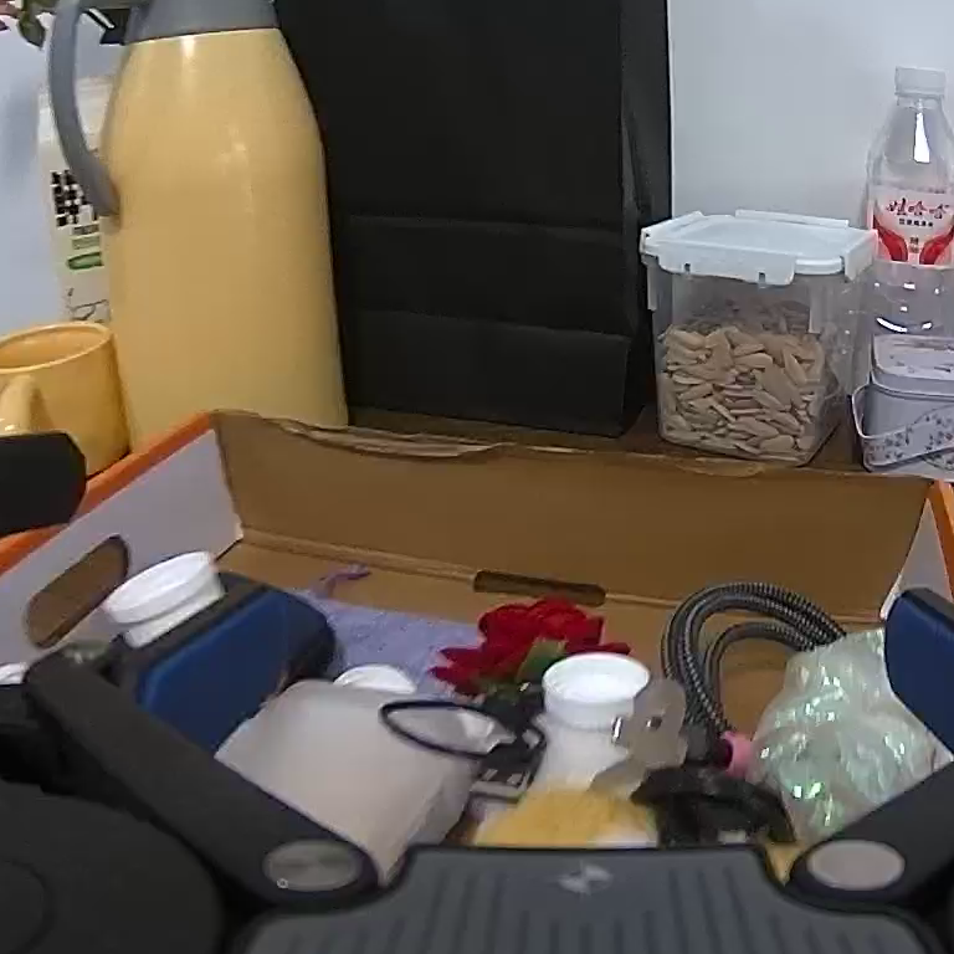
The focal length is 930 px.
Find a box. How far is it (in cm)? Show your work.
Position in the image: (755, 301)
Edge pixels: (653, 322), (851, 346)
Size in the image = sqrt((851 - 653)**2 + (346 - 322)**2) = 199 px
Real size ~ 11.3 cm
Depth = focal length * real size / size in the image = 930 * 11.3 / 199 = 52.8 cm
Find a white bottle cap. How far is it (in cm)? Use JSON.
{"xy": [175, 586], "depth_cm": 27.3}
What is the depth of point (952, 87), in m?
0.55
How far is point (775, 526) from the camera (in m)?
0.36
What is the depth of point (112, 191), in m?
0.44
